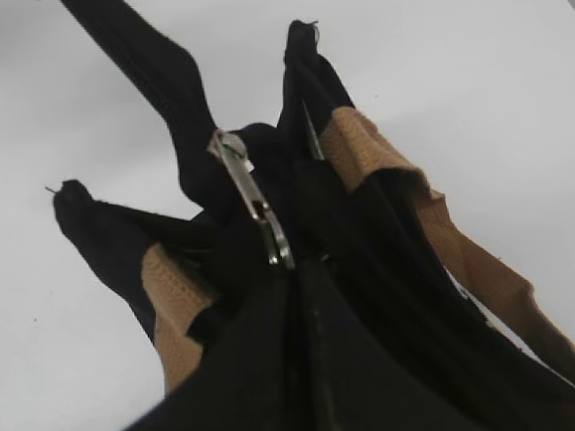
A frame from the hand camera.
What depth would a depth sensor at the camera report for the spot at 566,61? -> Roughly 372mm.
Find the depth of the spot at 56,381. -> The depth is 318mm.
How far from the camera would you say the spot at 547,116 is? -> I'd say 362mm.
